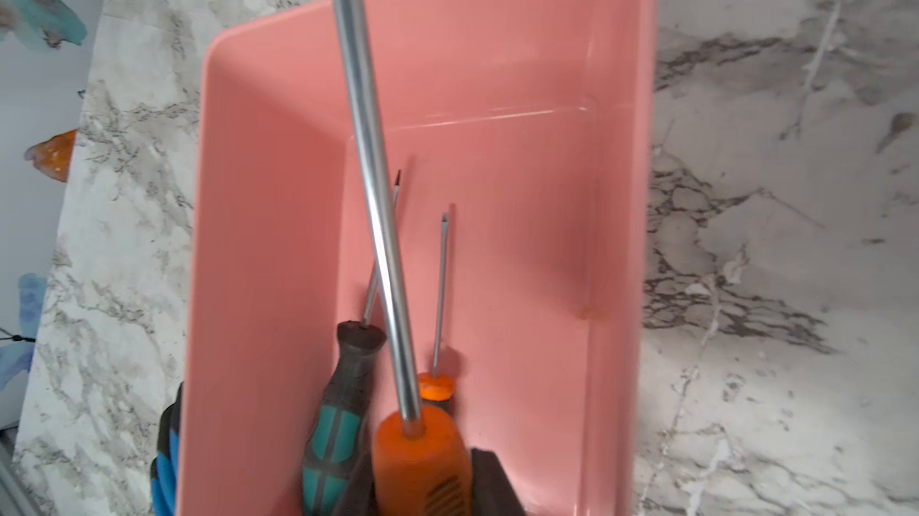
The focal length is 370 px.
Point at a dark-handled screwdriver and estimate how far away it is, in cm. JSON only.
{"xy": [332, 446], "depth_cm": 17.9}
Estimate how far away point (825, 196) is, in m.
0.130
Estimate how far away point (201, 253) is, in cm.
14.1
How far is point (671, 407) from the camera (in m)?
0.148
